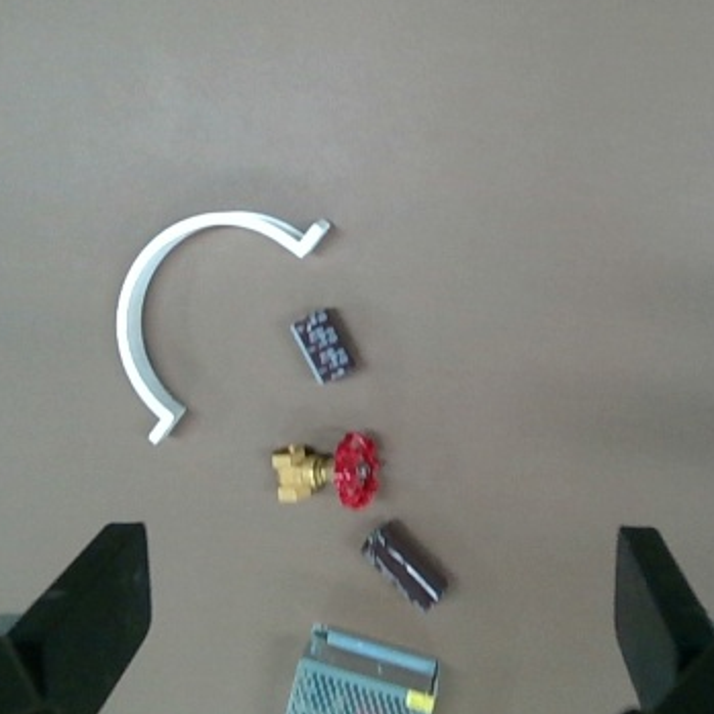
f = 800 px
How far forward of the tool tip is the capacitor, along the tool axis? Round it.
The approach-axis offset between the TCP and the capacitor is 38 centimeters.
